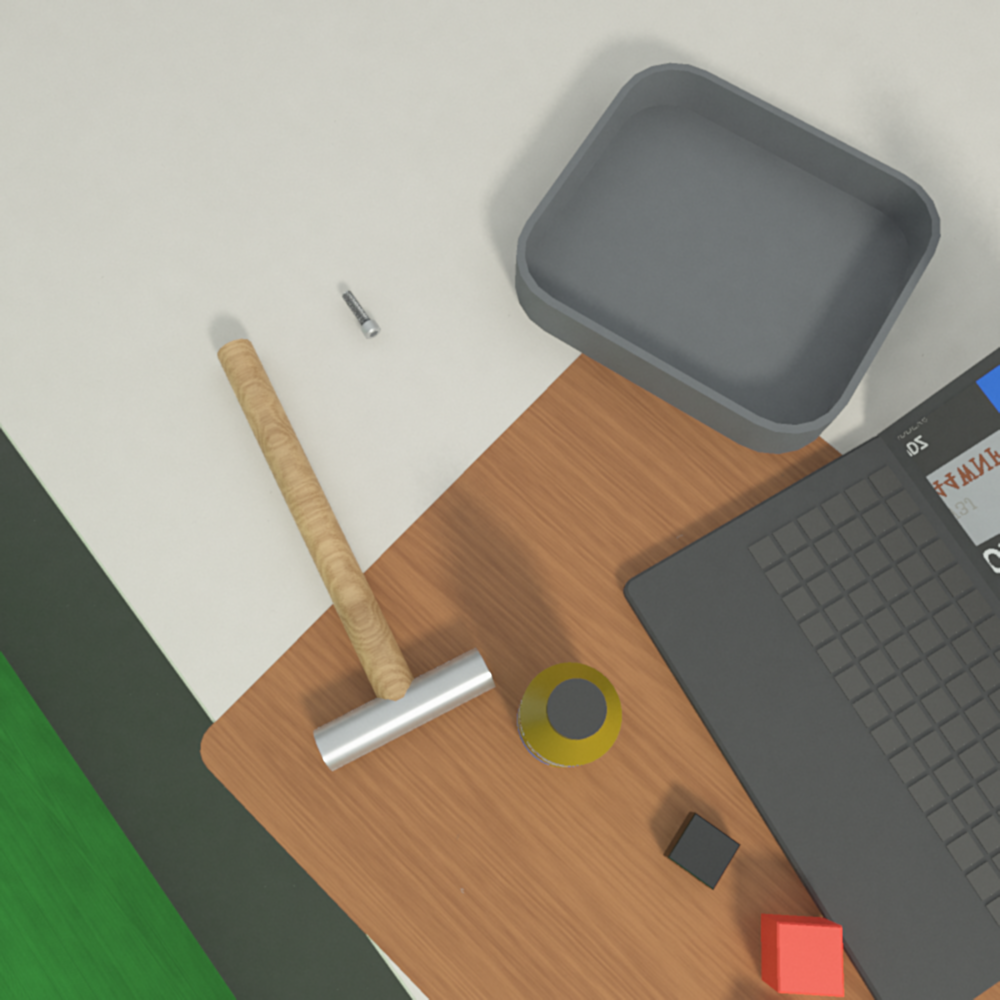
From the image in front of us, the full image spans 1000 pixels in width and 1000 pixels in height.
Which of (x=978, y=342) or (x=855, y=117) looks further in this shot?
(x=855, y=117)

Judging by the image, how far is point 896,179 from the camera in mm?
674

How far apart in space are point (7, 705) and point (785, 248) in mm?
1033

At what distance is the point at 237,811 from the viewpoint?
124.8cm

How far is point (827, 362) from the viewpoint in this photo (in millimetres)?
676

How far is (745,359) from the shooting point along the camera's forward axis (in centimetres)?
67.6

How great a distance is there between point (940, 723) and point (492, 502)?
310mm

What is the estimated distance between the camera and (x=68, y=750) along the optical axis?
126.7 centimetres

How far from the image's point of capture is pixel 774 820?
0.59 meters

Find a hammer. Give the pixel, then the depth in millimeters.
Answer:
(346,586), 609 millimeters

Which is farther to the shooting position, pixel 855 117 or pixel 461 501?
pixel 855 117

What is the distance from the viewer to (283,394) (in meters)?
0.67

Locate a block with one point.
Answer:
[701, 850]

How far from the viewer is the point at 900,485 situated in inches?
25.28

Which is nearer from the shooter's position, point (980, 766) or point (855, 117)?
point (980, 766)

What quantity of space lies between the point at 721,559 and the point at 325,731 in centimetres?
26.9

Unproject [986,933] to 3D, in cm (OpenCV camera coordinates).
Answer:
(28.2, 25.1, 57.0)

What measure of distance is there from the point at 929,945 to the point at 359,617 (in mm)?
384

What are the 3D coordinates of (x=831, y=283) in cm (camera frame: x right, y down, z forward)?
(23.4, -15.3, 69.3)
